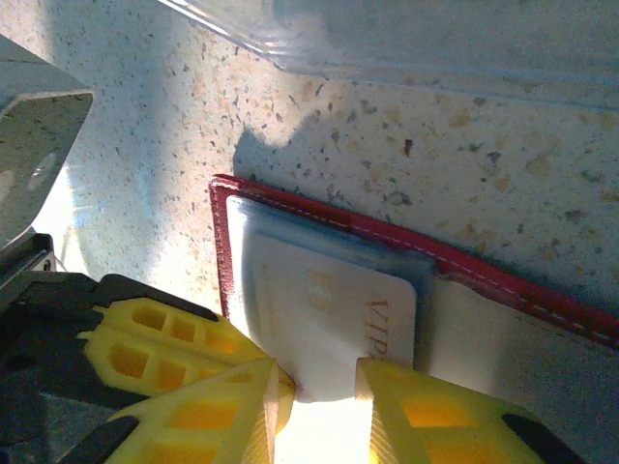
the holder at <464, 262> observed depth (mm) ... 78
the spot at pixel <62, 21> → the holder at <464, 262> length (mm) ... 228
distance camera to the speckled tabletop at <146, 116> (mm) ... 161
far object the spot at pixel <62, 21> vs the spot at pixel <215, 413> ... spot at pixel <62, 21>
